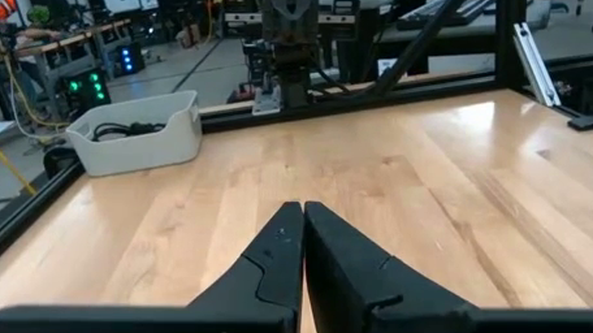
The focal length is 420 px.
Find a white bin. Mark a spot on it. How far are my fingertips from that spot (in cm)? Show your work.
Where the fingertips would meet: at (299, 227), depth ≈ 11.0 cm
White bin: at (169, 147), depth ≈ 63.5 cm
Forward = object depth − fingertip depth = 63.5 − 11.0 = 52.5 cm
Right of the fingertips ≈ -14.7 cm
Down from the fingertips ≈ -2.8 cm
Total distance = √(forward² + right² + down²) = √(52.5² + (-14.7)² + (-2.8)²) = 54.6 cm
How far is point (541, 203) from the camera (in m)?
0.392
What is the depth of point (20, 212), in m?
0.536
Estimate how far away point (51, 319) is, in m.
0.035
